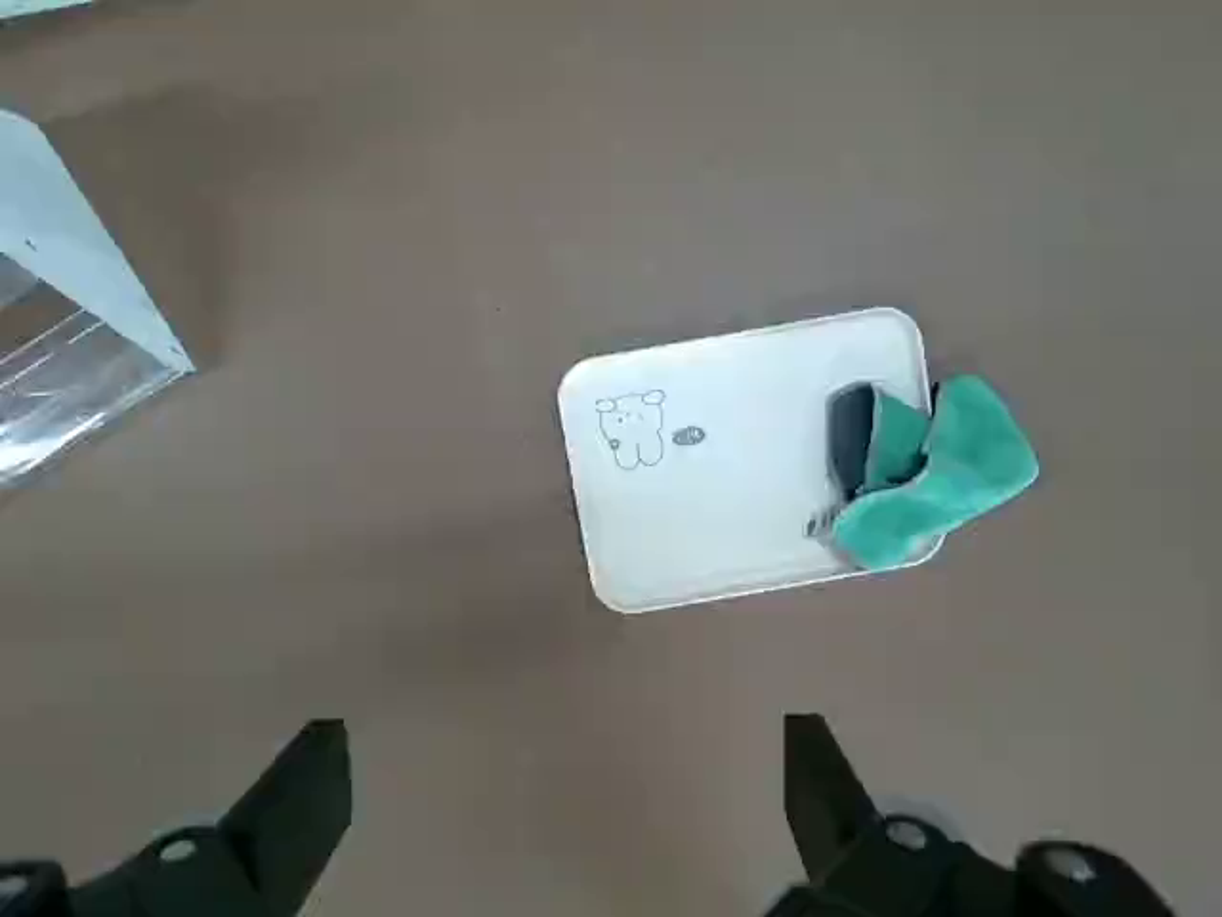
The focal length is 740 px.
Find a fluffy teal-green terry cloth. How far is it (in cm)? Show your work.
Location: (978, 457)
Opposite edges: (850, 500), (1006, 408)
Size in the image = √((1006 − 850)² + (500 − 408)²) = 181 px
Actual size ≈ 15.1 cm
Depth = focal length × actual size / size in the image = 740 × 15.1 / 181 = 61.7 cm
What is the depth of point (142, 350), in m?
0.63
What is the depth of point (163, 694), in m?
0.66
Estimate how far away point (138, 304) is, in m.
0.60
